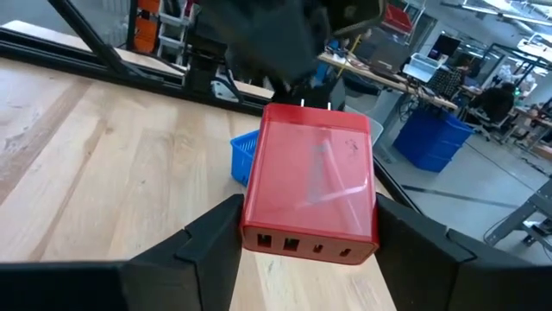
The breadth of the red block at 309,218 is about 4.4 centimetres.
The distance from the camera to the red block at 309,218 is 9.1 centimetres.
